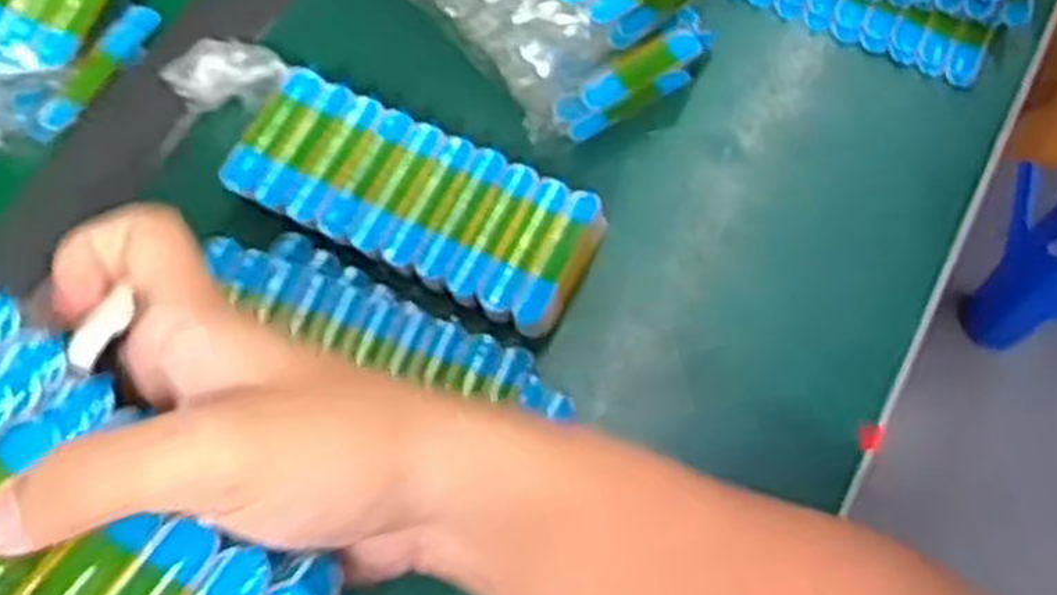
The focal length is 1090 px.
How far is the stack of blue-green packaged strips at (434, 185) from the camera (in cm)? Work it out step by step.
Edge pixels: (249, 113), (581, 276)
True size ≈ 16.4 cm
Size in pixels = √((581 - 249)² + (276 - 113)²) = 370 px
Depth = focal length × true size / size in pixels = 1090 × 16.4 / 370 = 48.3 cm
